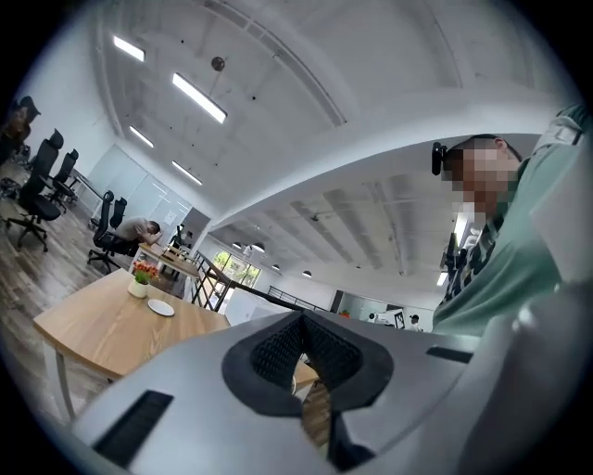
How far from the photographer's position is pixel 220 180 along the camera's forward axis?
457.9cm

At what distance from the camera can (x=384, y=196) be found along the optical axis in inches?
93.56

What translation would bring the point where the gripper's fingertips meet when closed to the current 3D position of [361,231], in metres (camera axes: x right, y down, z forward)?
(1.850, -0.277, 3.818)

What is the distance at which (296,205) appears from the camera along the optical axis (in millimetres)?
4238

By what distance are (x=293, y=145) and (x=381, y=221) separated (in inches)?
106.45

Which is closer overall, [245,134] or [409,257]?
[245,134]

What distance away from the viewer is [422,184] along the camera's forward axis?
182.2cm

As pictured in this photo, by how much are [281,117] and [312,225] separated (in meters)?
3.283

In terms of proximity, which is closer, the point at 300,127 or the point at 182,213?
the point at 300,127

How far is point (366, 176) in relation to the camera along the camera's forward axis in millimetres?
967

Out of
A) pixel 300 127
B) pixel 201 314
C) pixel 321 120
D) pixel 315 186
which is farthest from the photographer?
pixel 300 127

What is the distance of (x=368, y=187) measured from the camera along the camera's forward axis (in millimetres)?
2351

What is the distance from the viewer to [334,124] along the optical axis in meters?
1.646

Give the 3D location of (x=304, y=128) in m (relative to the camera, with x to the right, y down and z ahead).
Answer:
(0.092, -1.923, 2.057)

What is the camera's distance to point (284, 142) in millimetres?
2456

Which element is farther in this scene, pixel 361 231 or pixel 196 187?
pixel 196 187

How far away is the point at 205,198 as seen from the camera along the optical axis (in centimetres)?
472.6

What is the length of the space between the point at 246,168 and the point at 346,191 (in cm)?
280.5

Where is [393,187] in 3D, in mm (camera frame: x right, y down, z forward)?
(1709, -930, 2174)

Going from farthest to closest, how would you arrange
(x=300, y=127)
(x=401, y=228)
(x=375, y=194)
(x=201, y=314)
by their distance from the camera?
(x=401, y=228) > (x=375, y=194) > (x=300, y=127) > (x=201, y=314)

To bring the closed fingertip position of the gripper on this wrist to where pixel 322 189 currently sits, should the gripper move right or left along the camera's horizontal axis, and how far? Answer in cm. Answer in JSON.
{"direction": "right", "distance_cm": 22.2}

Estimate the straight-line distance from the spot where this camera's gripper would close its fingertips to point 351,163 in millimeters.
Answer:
1106

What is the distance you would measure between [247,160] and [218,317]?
12.006 ft

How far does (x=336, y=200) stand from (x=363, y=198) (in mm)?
682

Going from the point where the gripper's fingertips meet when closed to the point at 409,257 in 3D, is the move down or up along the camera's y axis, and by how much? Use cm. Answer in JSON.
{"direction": "down", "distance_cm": 51.9}

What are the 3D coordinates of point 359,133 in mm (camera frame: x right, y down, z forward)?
(623, -1102, 1182)

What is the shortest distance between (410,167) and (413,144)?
0.543 feet
